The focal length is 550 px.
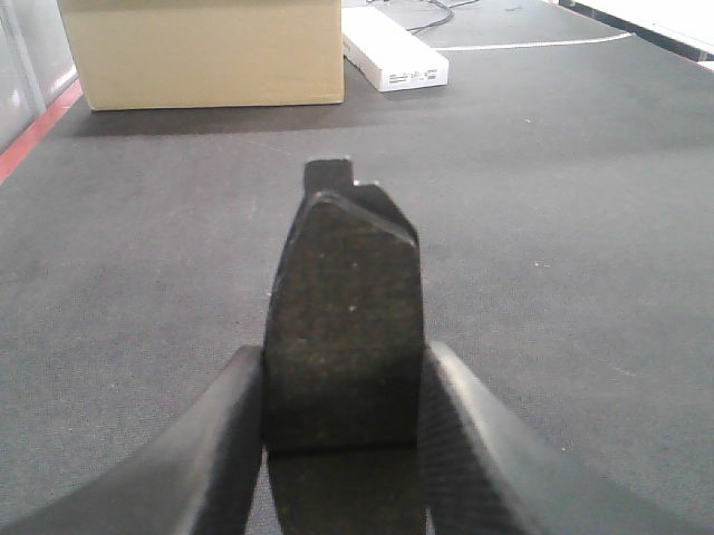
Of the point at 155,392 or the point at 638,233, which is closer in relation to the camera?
the point at 155,392

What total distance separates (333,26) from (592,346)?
0.67 metres

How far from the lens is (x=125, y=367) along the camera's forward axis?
45.0cm

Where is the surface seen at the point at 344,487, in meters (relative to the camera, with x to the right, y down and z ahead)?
(0.000, 0.058, 0.131)

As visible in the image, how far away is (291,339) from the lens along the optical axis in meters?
0.12

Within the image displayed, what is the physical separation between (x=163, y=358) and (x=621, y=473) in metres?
0.35

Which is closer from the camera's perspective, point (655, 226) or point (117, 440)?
point (117, 440)

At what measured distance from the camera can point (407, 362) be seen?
12.4cm

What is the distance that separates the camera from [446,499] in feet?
0.31

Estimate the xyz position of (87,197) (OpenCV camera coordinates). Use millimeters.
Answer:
(-322, -57, 695)

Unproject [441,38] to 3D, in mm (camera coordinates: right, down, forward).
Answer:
(239, -503, 1352)

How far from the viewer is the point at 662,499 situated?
1.138 ft

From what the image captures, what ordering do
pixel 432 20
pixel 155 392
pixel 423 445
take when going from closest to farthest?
pixel 423 445 → pixel 155 392 → pixel 432 20

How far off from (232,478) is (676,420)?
0.41 meters

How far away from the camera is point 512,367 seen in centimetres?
44.3

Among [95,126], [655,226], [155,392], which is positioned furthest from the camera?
[95,126]

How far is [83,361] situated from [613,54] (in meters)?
1.21

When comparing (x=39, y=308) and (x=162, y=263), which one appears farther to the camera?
(x=162, y=263)

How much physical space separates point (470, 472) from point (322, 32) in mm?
911

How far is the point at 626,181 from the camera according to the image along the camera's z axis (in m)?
0.71

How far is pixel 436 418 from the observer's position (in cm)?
10.4

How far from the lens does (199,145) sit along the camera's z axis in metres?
0.83

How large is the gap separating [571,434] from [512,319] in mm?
121
